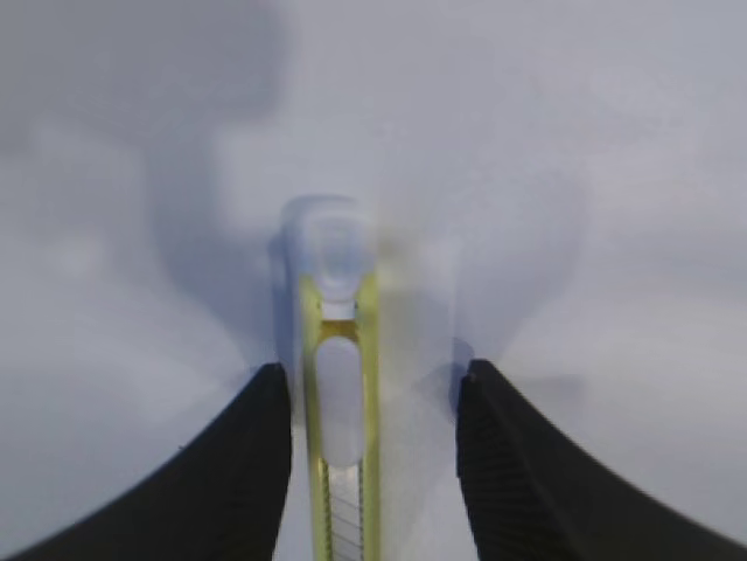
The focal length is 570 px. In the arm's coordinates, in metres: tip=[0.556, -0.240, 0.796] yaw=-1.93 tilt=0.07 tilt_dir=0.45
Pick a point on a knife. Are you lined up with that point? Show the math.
Knife: at (336, 443)
Where the gripper would land: (370, 378)
Error right in the picture ~ -0.006 m
Error up in the picture ~ -0.009 m
Picture right, in the arm's axes = (cos(yaw), sin(yaw)) = (cos(-1.93), sin(-1.93)) = (-0.352, -0.936)
Picture up, in the arm's axes = (-sin(yaw), cos(yaw)) = (0.936, -0.352)
Move = error right * picture right + error up * picture up = -0.006 * (-0.352, -0.936) + (-0.009) * (0.936, -0.352) = (-0.006, 0.009) m
New position = tip + move = (0.556, -0.240) + (-0.006, 0.009) = (0.550, -0.231) m
Distance to move = sqrt((-0.006)**2 + 0.009**2) = 0.011 m
Lined up (within 0.02 m)? 0.011 < 0.02, so yes
